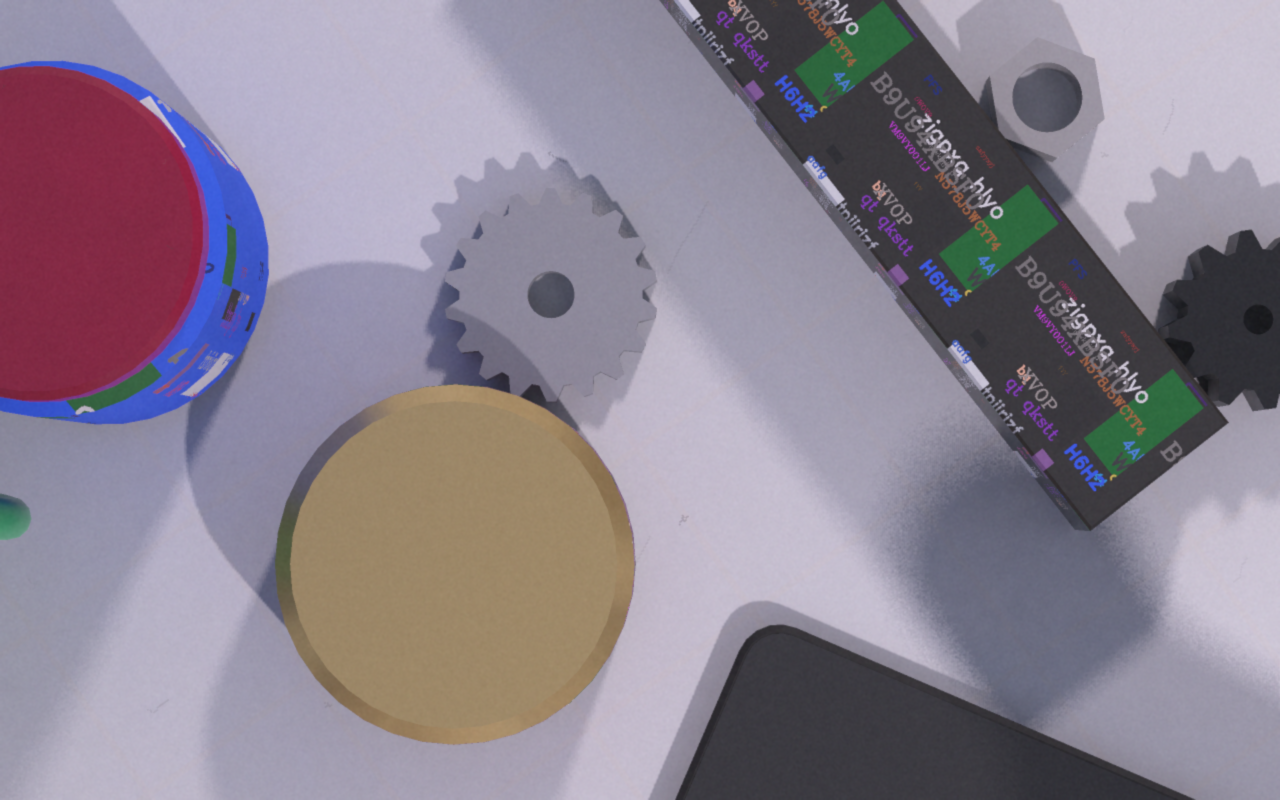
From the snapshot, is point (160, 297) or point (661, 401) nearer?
point (160, 297)

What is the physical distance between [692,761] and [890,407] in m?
0.10

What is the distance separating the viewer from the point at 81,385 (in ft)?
2.77

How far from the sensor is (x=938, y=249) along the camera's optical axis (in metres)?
0.92

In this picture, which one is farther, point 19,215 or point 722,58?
point 722,58

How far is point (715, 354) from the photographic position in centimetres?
96.1

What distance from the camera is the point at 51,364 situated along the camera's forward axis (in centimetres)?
84.6

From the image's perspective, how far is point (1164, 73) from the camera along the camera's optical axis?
962 mm

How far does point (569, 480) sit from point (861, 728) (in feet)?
0.31

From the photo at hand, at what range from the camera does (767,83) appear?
3.035 ft

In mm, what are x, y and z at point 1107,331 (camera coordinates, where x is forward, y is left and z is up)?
(923, -110, 16)

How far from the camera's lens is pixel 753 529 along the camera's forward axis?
0.96 metres

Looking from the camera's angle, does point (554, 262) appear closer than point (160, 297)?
No

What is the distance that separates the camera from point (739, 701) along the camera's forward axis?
37.43 inches

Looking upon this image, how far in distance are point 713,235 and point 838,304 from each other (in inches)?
1.37

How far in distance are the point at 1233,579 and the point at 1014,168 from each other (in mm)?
118

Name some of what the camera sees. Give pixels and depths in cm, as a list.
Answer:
- can (455, 564): 92.5 cm
- gear (1222, 323): 94.1 cm

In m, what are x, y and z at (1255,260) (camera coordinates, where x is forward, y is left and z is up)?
(0.941, -0.147, 0.033)
